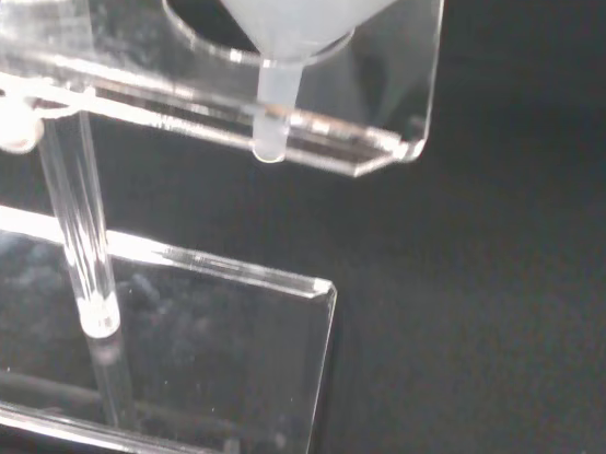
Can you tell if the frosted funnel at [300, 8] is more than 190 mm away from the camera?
no
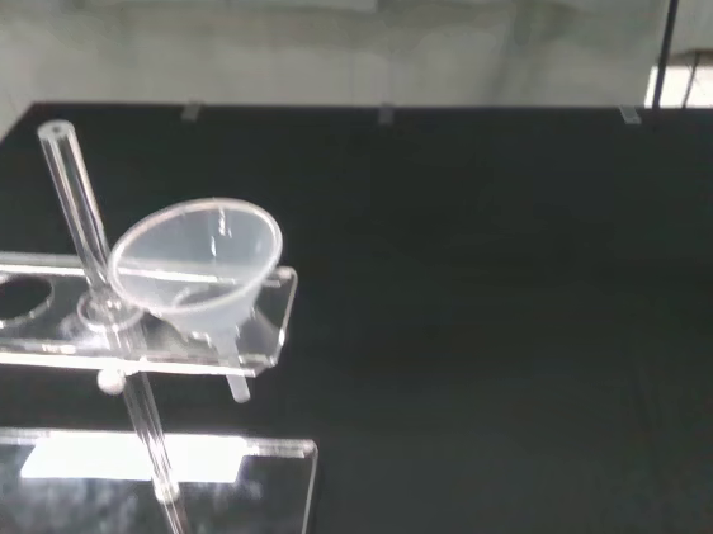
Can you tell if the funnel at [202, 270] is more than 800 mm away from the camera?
no
